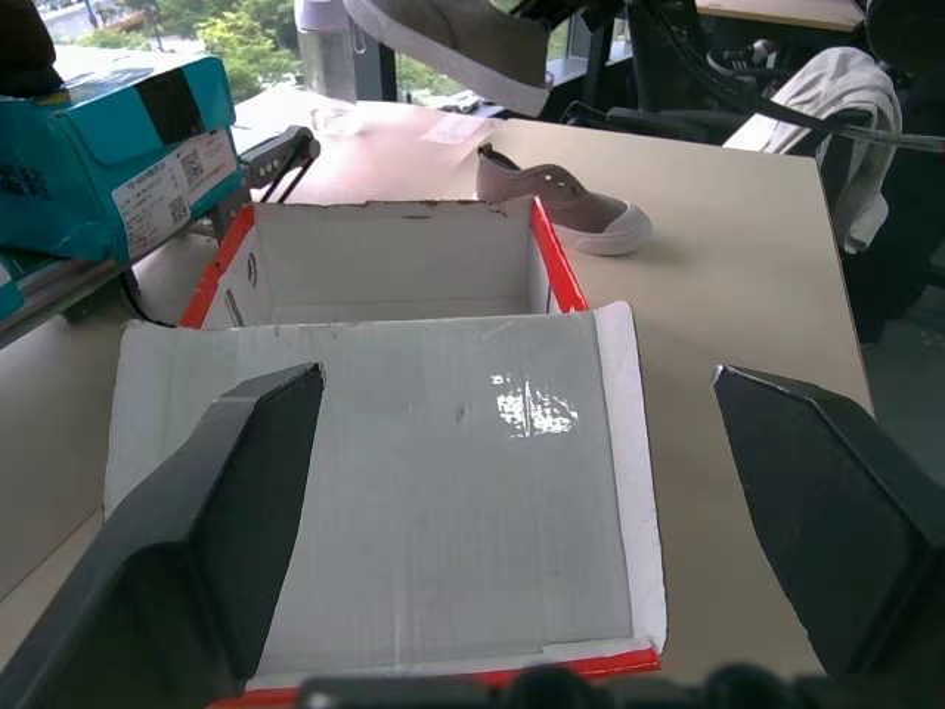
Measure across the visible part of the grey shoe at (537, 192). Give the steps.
Physical span ~ 15.5 cm
Edges: (480, 163), (640, 246)
Span in the image = sqrt((640 - 480)**2 + (246 - 163)**2) = 180 px
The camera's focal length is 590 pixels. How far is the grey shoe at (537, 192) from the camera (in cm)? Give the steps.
Depth = focal length * physical span / span in the image = 590 * 15.5 / 180 = 50.8 cm
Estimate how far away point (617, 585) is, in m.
0.233
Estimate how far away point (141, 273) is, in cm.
45.3
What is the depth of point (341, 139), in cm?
69.2
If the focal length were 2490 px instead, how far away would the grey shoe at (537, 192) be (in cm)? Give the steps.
Depth = focal length * physical span / span in the image = 2490 * 15.5 / 180 = 214.4 cm
